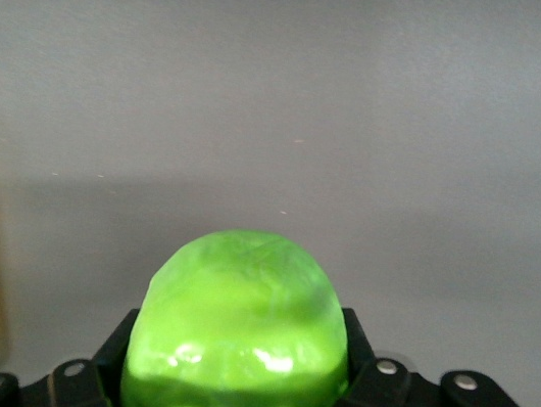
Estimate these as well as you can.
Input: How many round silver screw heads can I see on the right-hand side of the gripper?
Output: Two
Input: Where along the depth axis is the apple located at (234, 337), counting from the camera? Use centimetres.
Output: I'd estimate 10.8 cm.
Input: How far from the camera would you say the point at (232, 20) is? Use centimetres.
Output: The depth is 30.3 cm.
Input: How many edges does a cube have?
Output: Twelve edges
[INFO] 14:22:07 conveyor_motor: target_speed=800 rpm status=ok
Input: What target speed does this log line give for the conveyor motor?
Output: The target speed is 800 rpm.
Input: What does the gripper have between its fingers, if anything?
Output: It has a glossy, rounded green object that looks like an apple.
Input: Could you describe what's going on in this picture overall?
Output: A shiny, rounded bright green object, which looks like an apple, sits between the black fingers of a gripper at the bottom of the view. Behind it is a plain grey surface with soft shadows and a few tiny specks.
